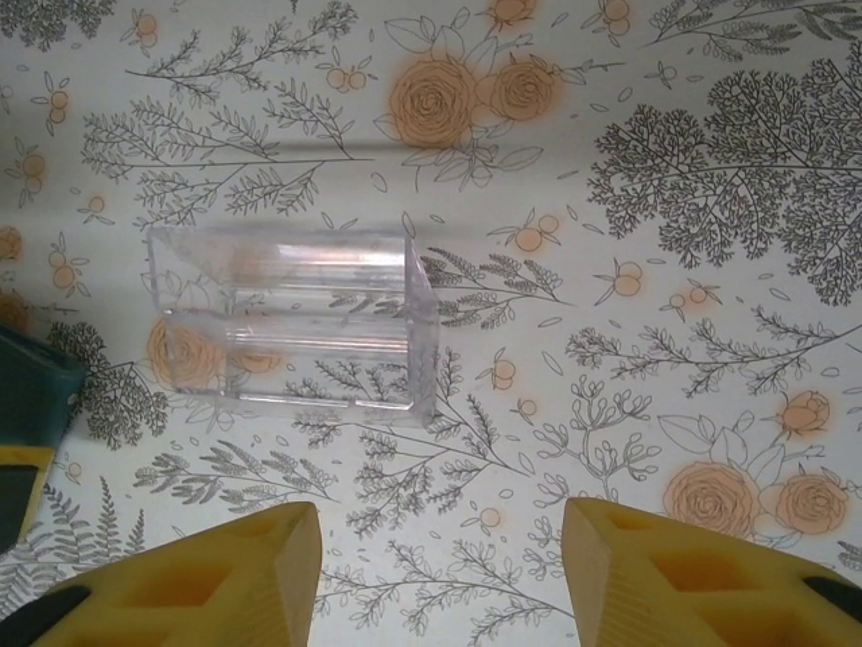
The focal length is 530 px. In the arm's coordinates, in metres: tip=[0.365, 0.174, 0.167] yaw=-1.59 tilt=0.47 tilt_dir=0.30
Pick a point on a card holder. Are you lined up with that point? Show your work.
Card holder: at (27, 392)
Spot straight below the gripper: (490, 402)
Gap right in the picture ≈ -0.227 m
Gap up in the picture ≈ 0.006 m
Picture right, in the arm's axes = (cos(yaw), sin(yaw)) = (cos(-1.59), sin(-1.59)) = (-0.019, -1.000)
Picture up, in the arm's axes = (-sin(yaw), cos(yaw)) = (1.000, -0.019)
Move = gap right × picture right + gap up × picture up = -0.227 × (-0.019, -1.000) + 0.006 × (1.000, -0.019) = (0.010, 0.227) m
Goal = tip + move = (0.365, 0.174) + (0.010, 0.227) = (0.375, 0.401) m
Distance to move = √(0.010² + 0.227²) = 0.227 m
Lined up (within 0.02 m)? 0.227 ≥ 0.02, so no
